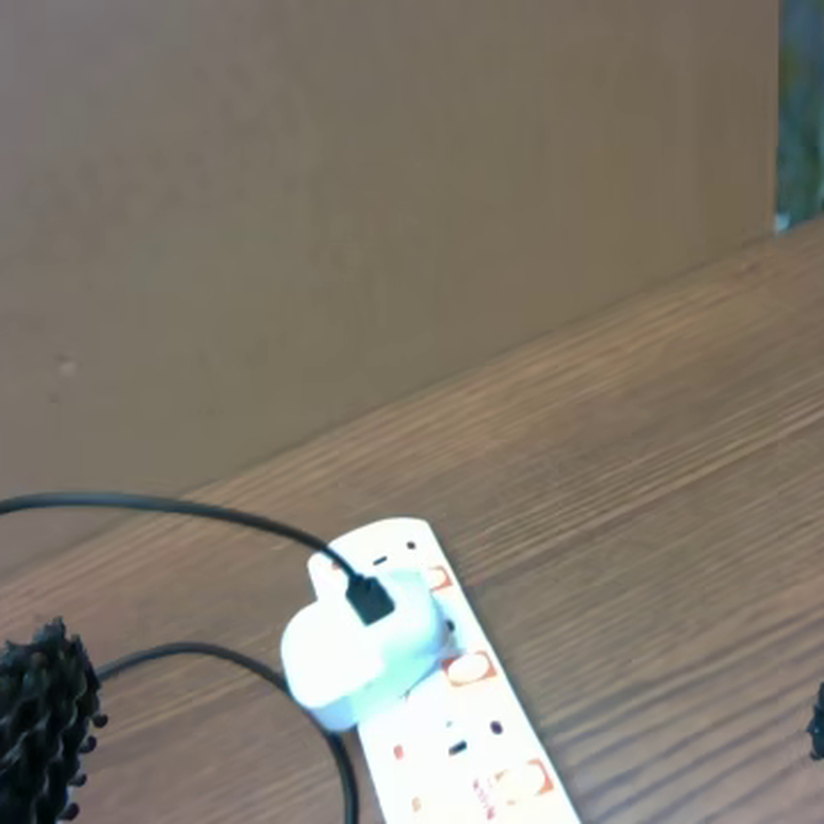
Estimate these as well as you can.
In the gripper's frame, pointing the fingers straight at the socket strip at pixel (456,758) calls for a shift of 0.010 m left and 0.175 m down.
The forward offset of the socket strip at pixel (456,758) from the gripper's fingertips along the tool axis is 0.136 m.
